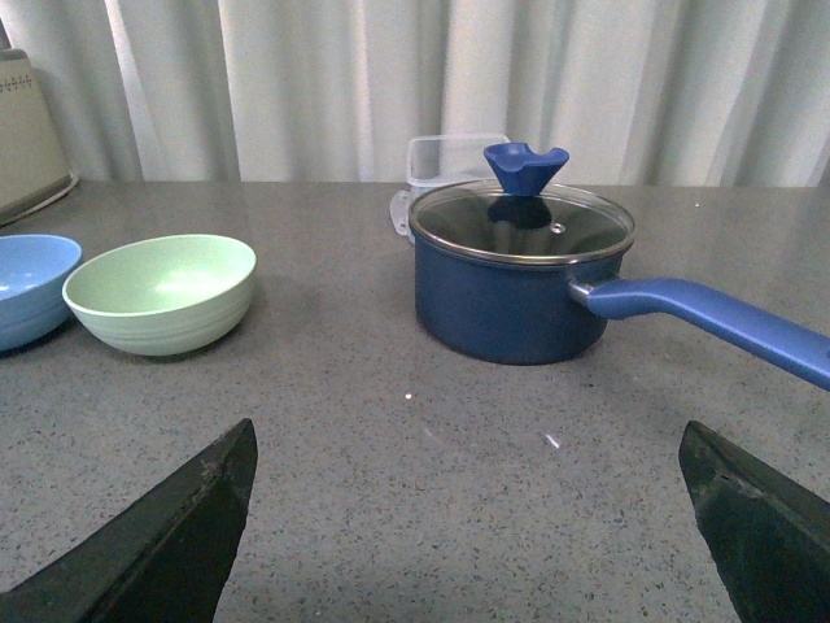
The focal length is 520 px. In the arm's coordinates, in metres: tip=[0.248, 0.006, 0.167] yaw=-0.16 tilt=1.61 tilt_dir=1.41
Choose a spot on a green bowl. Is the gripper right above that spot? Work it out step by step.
Green bowl: pixel (161, 292)
Where the gripper would land: below the image
Error right in the image ≈ -0.231 m
Error up in the image ≈ 0.322 m
Image right, in the arm's axes = (cos(yaw), sin(yaw)) = (cos(-0.16), sin(-0.16)) = (0.987, -0.159)
Image up, in the arm's axes = (-sin(yaw), cos(yaw)) = (0.159, 0.987)
Move = error right * image right + error up * image up = -0.231 * (0.987, -0.159) + 0.322 * (0.159, 0.987) = (-0.177, 0.355) m
Goal = tip + move = (0.248, 0.006) + (-0.177, 0.355) = (0.071, 0.361) m
Length of the move = sqrt((-0.177)^2 + 0.355^2) = 0.397 m
Lined up (within 0.02 m)? 0.397 >= 0.02, so no
